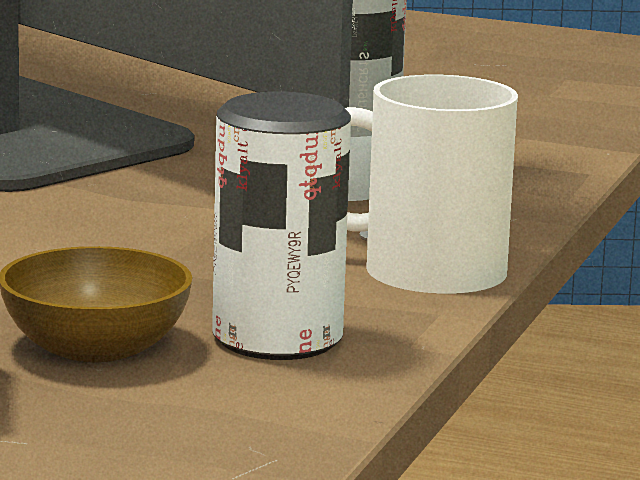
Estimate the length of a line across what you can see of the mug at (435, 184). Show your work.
True size ≈ 7.6 cm
Opposite edges: (370, 184), (511, 184)
Apparent size = 511 − 370 = 141 px
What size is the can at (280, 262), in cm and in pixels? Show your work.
True size ≈ 13.3 cm
Opposite edges: (278, 359), (284, 92)
Apparent size = √((284 − 278)² + (359 − 92)²) = 267 px
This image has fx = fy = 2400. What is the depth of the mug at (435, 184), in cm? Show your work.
Distance = focal length × true size ÷ apparent size = 2400 × 7.6 ÷ 141 = 129.4 cm
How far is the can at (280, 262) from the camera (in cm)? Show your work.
Distance = focal length × true size ÷ apparent size = 2400 × 13.3 ÷ 267 = 119.6 cm
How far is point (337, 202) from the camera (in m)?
1.175
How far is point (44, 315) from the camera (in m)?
1.148
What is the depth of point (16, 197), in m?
1.432
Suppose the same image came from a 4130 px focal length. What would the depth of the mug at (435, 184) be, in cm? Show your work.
Distance = focal length × true size ÷ apparent size = 4130 × 7.6 ÷ 141 = 222.6 cm
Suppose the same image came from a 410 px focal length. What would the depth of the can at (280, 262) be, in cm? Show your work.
Distance = focal length × true size ÷ apparent size = 410 × 13.3 ÷ 267 = 20.4 cm
